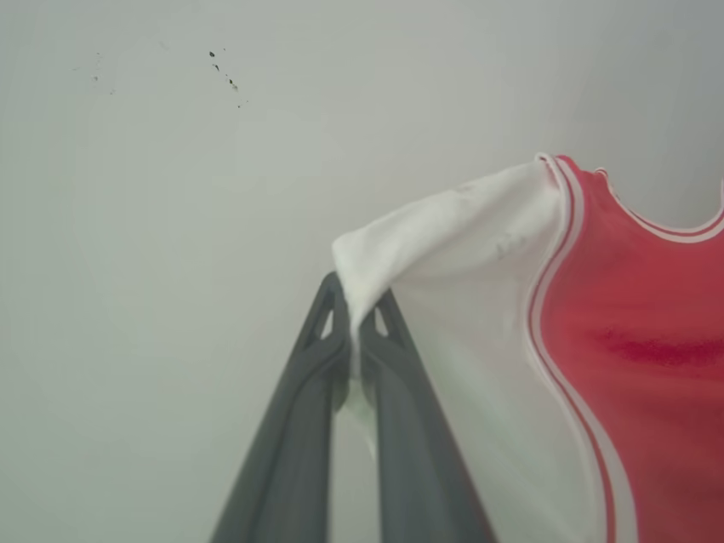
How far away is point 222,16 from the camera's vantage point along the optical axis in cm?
29.5

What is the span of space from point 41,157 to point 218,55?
15.0cm

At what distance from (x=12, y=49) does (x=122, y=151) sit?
0.10 metres

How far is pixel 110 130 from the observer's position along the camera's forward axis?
306 mm

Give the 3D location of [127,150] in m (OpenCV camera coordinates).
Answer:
(-0.177, -0.092, 0.311)

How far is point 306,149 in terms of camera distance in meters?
0.34

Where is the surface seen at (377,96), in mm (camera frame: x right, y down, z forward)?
(13, -144, 334)

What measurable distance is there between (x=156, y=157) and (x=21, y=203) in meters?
0.10

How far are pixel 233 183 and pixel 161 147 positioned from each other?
5.8 cm

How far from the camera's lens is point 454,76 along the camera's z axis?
1.127 ft

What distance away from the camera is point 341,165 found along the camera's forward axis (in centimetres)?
34.9

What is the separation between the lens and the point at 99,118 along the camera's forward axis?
0.994 ft

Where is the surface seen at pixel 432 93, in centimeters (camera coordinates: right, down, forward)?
(6.1, -15.2, 34.4)

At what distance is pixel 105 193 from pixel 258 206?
113 millimetres

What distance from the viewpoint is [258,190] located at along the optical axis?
0.34 meters

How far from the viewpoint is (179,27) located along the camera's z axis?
29.4 cm

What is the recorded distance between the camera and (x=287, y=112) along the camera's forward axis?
0.33m

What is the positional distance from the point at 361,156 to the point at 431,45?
4.20 inches
